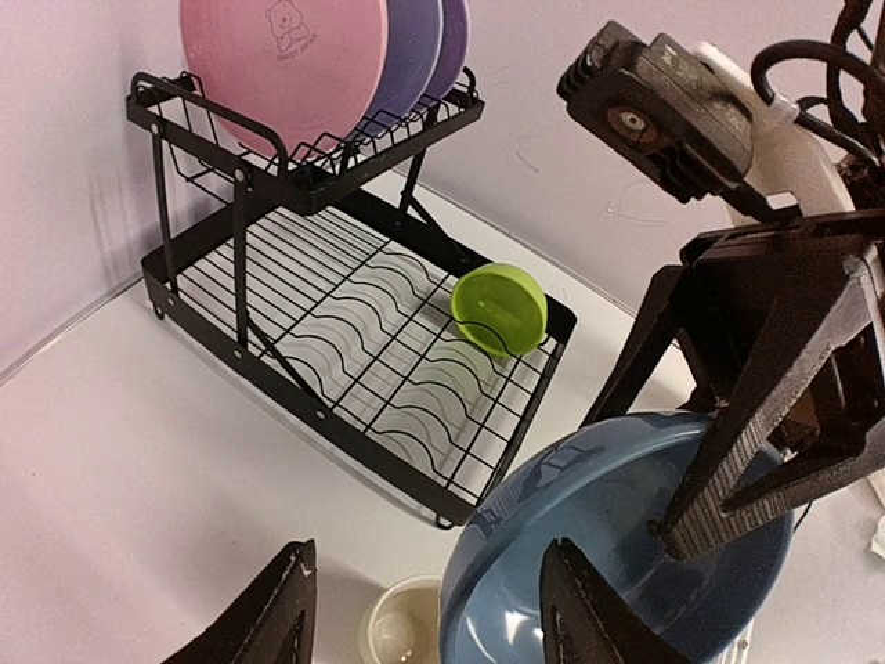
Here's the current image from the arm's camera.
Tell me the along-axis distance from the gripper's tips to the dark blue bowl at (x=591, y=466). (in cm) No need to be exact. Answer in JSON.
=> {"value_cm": 1}
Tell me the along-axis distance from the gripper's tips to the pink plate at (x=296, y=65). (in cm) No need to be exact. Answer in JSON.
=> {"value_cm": 27}
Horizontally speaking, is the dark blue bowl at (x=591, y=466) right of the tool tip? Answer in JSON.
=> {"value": true}
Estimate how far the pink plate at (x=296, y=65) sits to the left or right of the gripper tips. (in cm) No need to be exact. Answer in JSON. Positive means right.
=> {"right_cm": -9}
